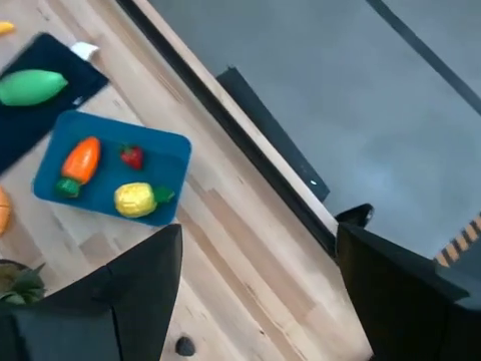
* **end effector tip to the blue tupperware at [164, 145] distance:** 0.392 m
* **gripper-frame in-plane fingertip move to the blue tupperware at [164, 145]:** 0.111 m to the left, 0.064 m down
